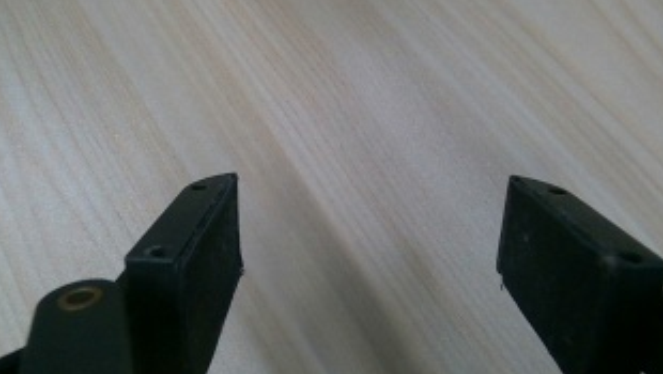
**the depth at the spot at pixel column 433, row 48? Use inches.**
6.0 in

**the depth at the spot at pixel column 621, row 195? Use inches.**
5.6 in

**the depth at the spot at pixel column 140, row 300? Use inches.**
2.6 in

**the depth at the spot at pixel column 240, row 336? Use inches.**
5.0 in

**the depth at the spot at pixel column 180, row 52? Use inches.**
5.8 in

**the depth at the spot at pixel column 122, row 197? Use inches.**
5.3 in

